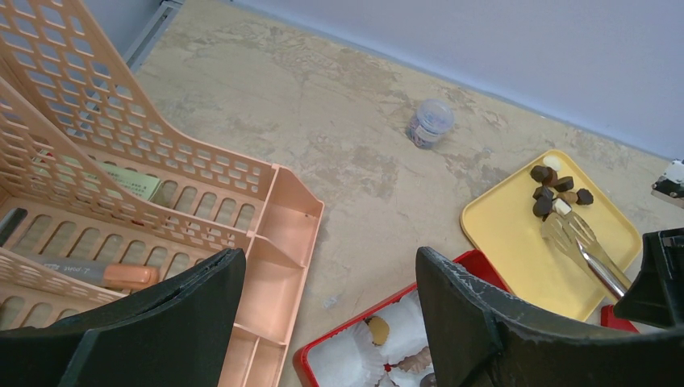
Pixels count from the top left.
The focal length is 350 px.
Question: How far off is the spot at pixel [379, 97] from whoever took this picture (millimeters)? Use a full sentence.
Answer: The spot at pixel [379, 97] is at a depth of 583 millimeters.

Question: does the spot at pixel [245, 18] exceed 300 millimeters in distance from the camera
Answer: Yes

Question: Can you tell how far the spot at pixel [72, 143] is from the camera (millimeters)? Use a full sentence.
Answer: The picture puts the spot at pixel [72, 143] at a depth of 250 millimeters.

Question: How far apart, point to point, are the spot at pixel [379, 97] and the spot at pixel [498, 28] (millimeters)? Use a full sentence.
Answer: The spot at pixel [379, 97] and the spot at pixel [498, 28] sit about 241 millimeters from each other.

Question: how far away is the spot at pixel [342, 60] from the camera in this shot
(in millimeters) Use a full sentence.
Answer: The spot at pixel [342, 60] sits 601 millimeters from the camera.

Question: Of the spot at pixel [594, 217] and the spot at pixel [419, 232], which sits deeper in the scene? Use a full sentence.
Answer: Of the spot at pixel [594, 217] and the spot at pixel [419, 232], the one sitting further away is the spot at pixel [594, 217].

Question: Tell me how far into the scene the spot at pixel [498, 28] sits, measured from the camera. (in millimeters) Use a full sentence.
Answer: The distance between the lens and the spot at pixel [498, 28] is 593 millimeters.

